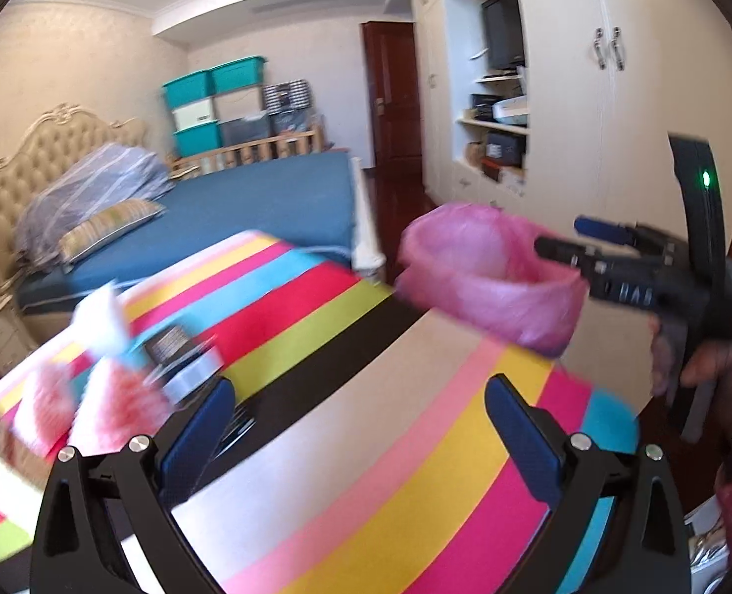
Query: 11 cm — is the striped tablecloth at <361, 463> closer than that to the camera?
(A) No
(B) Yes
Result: (A) No
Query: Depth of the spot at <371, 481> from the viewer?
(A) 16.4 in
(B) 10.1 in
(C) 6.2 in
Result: (C) 6.2 in
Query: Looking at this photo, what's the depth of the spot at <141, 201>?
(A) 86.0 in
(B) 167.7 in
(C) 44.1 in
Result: (C) 44.1 in
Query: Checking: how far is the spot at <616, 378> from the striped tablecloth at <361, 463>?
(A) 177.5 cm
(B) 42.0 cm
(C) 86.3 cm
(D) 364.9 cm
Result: (C) 86.3 cm
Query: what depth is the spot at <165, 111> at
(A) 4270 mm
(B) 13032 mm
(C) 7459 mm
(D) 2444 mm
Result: (D) 2444 mm
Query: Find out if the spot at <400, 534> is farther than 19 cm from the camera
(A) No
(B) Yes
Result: (A) No
